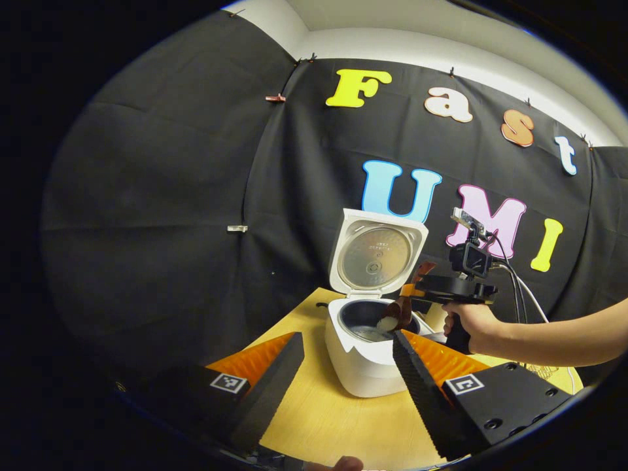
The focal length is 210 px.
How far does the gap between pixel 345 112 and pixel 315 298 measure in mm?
929

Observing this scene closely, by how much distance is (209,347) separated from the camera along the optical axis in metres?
0.786

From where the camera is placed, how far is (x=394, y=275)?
537 millimetres

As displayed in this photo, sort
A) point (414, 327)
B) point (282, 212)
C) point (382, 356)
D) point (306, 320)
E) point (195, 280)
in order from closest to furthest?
point (382, 356)
point (414, 327)
point (306, 320)
point (195, 280)
point (282, 212)

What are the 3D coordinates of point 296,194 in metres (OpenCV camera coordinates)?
(-0.080, -0.204, 0.906)

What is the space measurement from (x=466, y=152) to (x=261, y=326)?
54.13 inches

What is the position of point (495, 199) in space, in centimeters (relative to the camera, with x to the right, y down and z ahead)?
(74.5, -18.2, 61.8)

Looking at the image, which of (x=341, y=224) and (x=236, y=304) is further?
(x=236, y=304)

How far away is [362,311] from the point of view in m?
0.511

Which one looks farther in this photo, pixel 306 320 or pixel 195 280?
pixel 195 280

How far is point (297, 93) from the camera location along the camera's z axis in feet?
2.775

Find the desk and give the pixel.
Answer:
(332, 419)

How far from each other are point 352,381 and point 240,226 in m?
0.807

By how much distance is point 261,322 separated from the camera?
100.7 cm

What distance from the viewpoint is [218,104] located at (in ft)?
1.981

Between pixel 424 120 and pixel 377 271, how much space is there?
0.762 meters

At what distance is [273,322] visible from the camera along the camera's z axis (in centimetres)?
102.2

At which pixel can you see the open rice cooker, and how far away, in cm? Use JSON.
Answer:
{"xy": [365, 347], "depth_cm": 28.9}

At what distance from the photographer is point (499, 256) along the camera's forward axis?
2.057 feet
